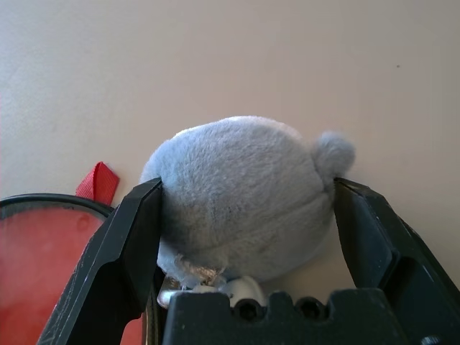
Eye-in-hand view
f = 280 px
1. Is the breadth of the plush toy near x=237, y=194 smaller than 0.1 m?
Yes
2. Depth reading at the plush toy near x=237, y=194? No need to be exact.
0.12 m from the camera.
